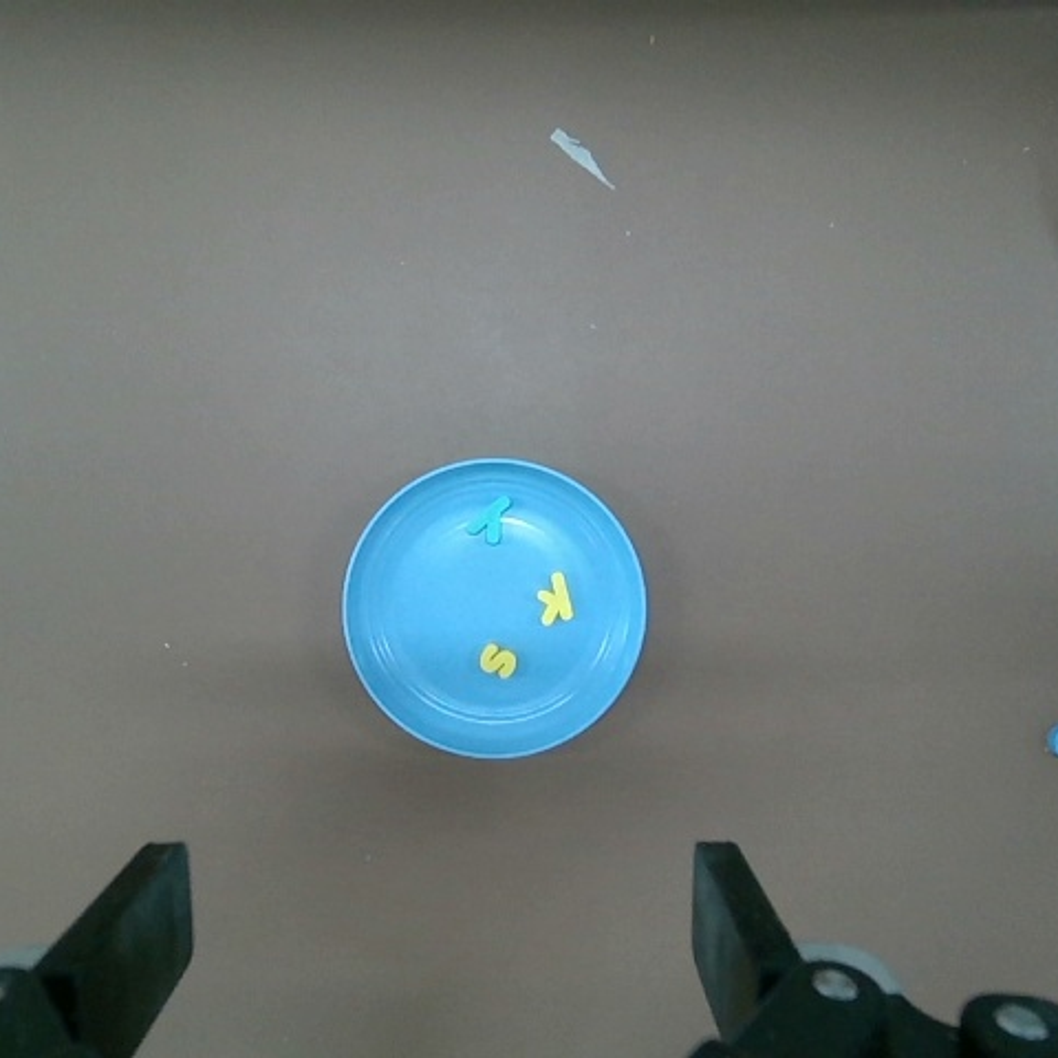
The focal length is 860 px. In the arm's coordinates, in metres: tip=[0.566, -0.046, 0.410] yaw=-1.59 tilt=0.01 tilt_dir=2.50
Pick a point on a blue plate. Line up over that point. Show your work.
Blue plate: at (494, 583)
Spot straight below the gripper: (489, 570)
Offset right in the image: about 0.003 m
Offset up in the image: about -0.009 m
Image right, in the arm's axes = (cos(yaw), sin(yaw)) = (cos(-1.59), sin(-1.59)) = (-0.019, -1.000)
Image up, in the arm's axes = (-sin(yaw), cos(yaw)) = (1.000, -0.019)
Move = offset right * image right + offset up * image up = 0.003 * (-0.019, -1.000) + (-0.009) * (1.000, -0.019) = (-0.009, -0.003) m
New position = tip + move = (0.566, -0.046) + (-0.009, -0.003) = (0.557, -0.049) m
Length of the move = sqrt((-0.009)^2 + (-0.003)^2) = 0.009 m
Lined up already (within 0.02 m)? 0.009 < 0.02, so yes
